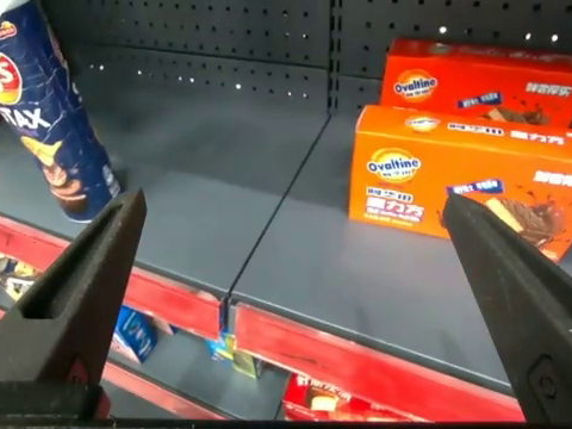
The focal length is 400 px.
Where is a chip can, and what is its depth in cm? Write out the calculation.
Position in the image: (39, 120)
Edge pixels: (1, 114), (67, 67)
Apparent size = √((67 − 1)² + (114 − 67)²) = 81 px
Real size ≈ 6.4 cm
Depth = focal length × real size / apparent size = 400 × 6.4 / 81 = 31.6 cm
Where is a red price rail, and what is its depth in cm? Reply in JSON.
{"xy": [342, 346], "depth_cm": 29.0}
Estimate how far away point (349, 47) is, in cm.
43.5
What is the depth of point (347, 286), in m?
0.32
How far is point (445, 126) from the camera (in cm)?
29.1
